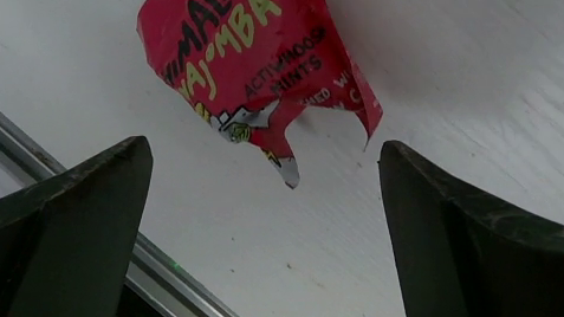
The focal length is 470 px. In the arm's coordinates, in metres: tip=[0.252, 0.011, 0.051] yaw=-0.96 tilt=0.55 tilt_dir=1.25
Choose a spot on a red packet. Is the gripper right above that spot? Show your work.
Red packet: pixel (237, 28)
Where the gripper would land: (278, 129)
Offset right in the picture ~ -0.014 m
Offset up in the picture ~ 0.034 m
Picture right, in the arm's axes = (cos(yaw), sin(yaw)) = (cos(-0.96), sin(-0.96)) = (0.574, -0.819)
Picture up, in the arm's axes = (-sin(yaw), cos(yaw)) = (0.819, 0.574)
Move = offset right * picture right + offset up * picture up = -0.014 * (0.574, -0.819) + 0.034 * (0.819, 0.574) = (0.020, 0.031) m
Goal = tip + move = (0.252, 0.011) + (0.020, 0.031) = (0.272, 0.042) m
Length of the move = sqrt(0.020**2 + 0.031**2) = 0.037 m
Lined up (within 0.02 m)? 0.037 >= 0.02, so no
